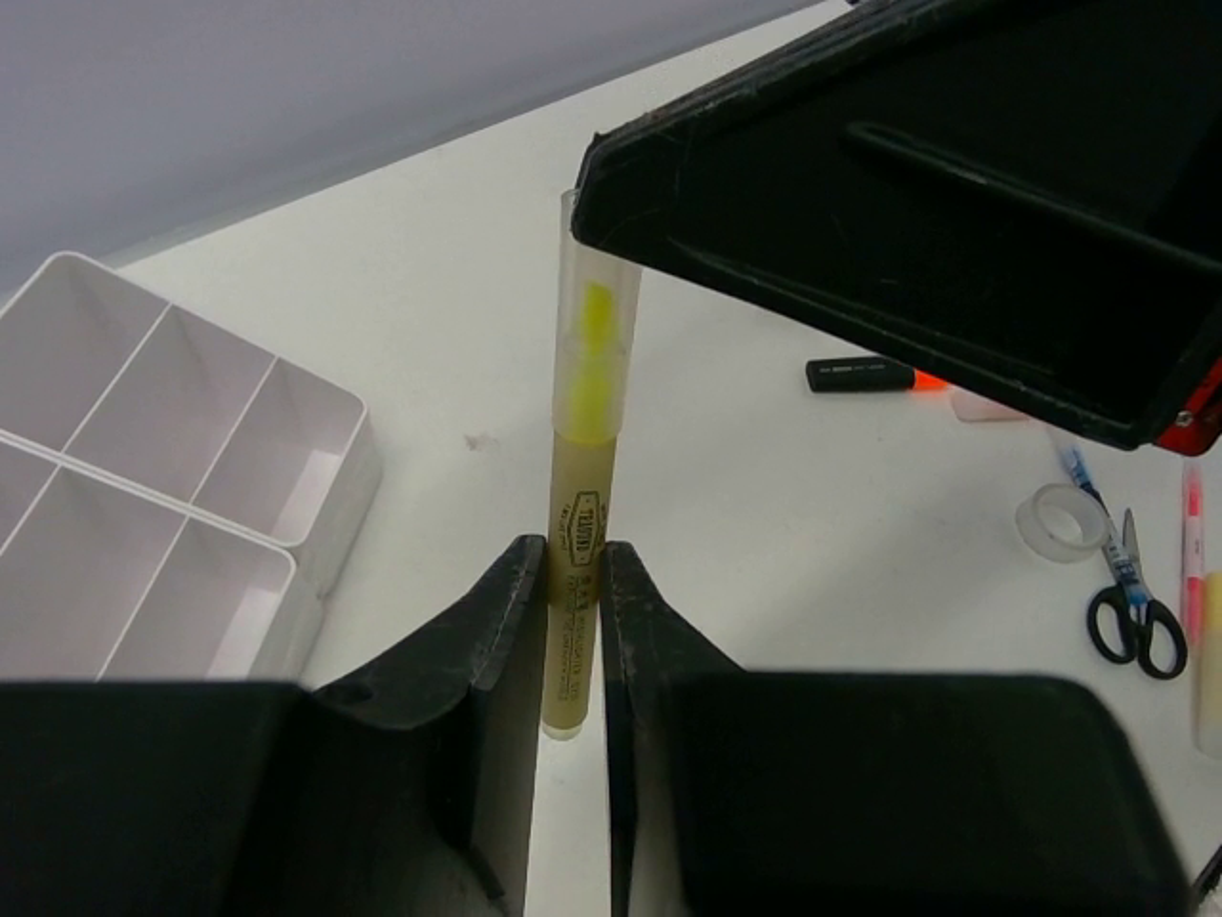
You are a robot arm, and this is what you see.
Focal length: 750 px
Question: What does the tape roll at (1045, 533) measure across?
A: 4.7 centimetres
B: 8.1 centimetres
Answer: A

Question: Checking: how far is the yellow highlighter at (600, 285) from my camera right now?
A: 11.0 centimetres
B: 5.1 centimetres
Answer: A

